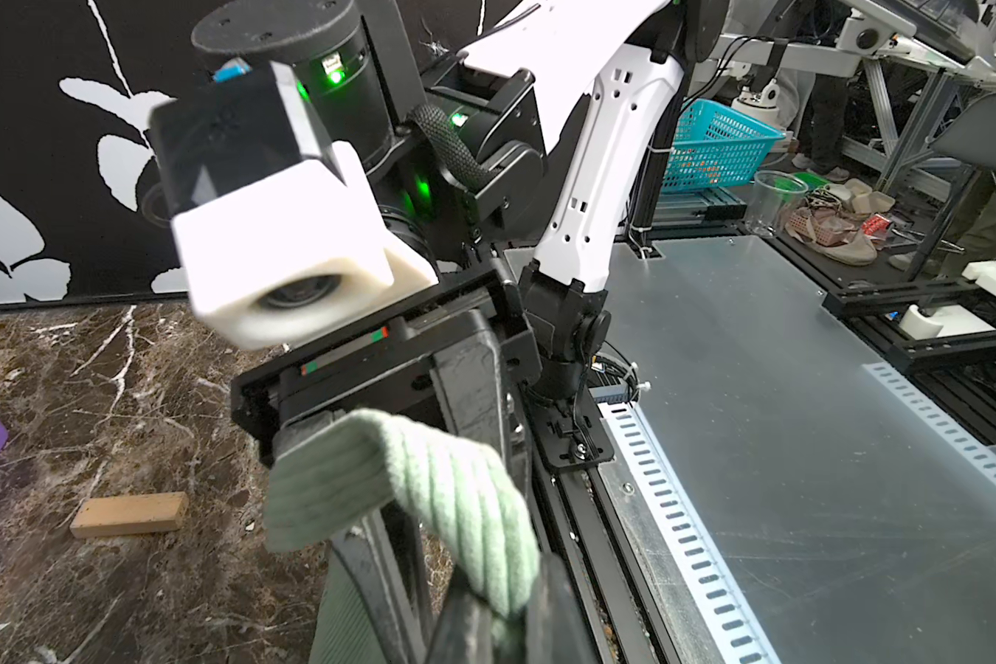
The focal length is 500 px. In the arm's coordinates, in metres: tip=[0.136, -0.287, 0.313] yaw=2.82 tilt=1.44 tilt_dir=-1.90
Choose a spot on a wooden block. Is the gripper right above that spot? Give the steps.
Wooden block: at (132, 514)
Spot straight below the gripper: (511, 577)
Offset right in the image ≈ -0.292 m
Offset up in the image ≈ 0.189 m
Image right, in the arm's axes = (cos(yaw), sin(yaw)) = (cos(2.82), sin(2.82)) = (-0.949, 0.316)
Image up, in the arm's axes = (-sin(yaw), cos(yaw)) = (-0.316, -0.949)
Move = offset right * image right + offset up * image up = -0.292 * (-0.949, 0.316) + 0.189 * (-0.316, -0.949) = (0.217, -0.272) m
Goal = tip + move = (0.136, -0.287) + (0.217, -0.272) = (0.353, -0.559) m
Distance to move = sqrt(0.217^2 + (-0.272)^2) = 0.348 m
Lined up (within 0.02 m)? 0.348 >= 0.02, so no
